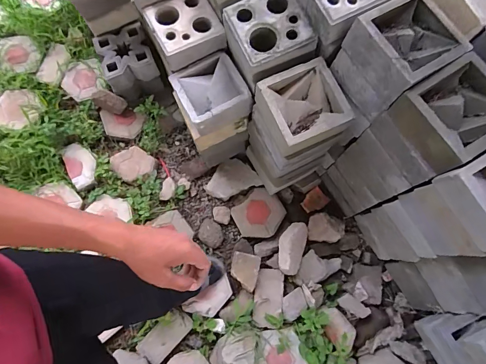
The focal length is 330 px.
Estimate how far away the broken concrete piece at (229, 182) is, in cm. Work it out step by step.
Endpoints: (206, 192), (254, 171)
True size ≈ 21.8 cm
Size in the image = √((254 − 206)² + (192 − 171)²) = 52 px
Depth = focal length × true size ÷ size in the image = 330 × 21.8 ÷ 52 = 138.3 cm
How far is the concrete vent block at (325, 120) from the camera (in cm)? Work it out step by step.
Endpoints: (266, 124), (340, 87)
True size ≈ 23.4 cm
Size in the image = √((340 − 266)² + (124 − 87)²) = 83 px
Depth = focal length × true size ÷ size in the image = 330 × 23.4 ÷ 83 = 93.0 cm
